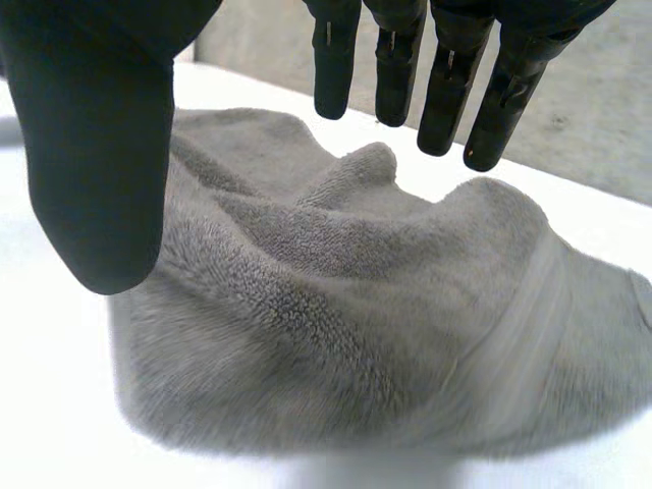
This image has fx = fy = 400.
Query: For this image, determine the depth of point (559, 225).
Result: 0.496 m
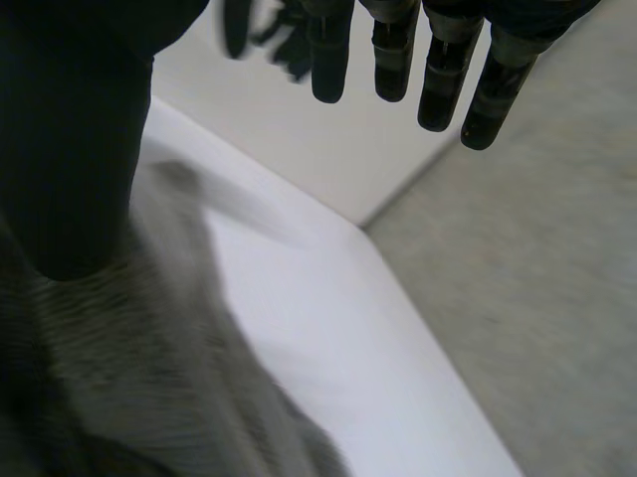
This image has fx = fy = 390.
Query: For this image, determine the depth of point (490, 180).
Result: 0.753 m
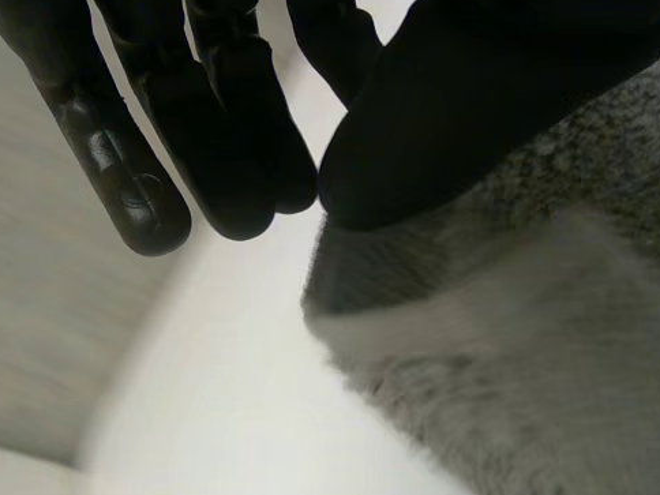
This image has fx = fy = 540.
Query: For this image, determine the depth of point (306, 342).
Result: 0.400 m
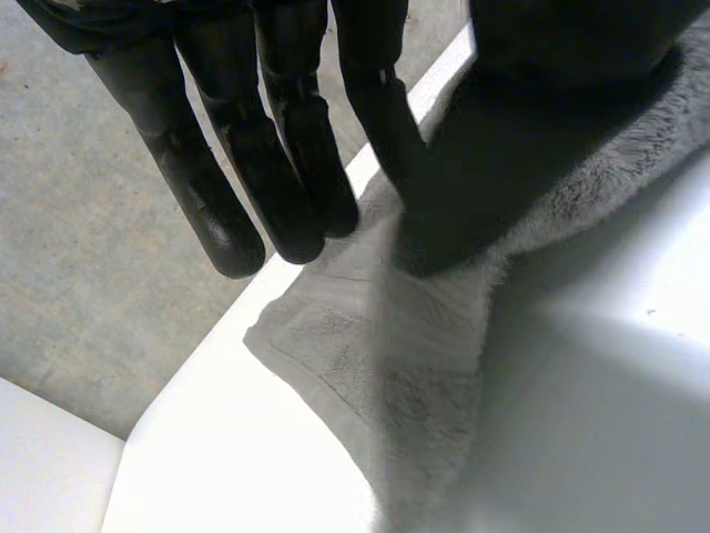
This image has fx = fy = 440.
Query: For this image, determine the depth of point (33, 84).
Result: 0.538 m
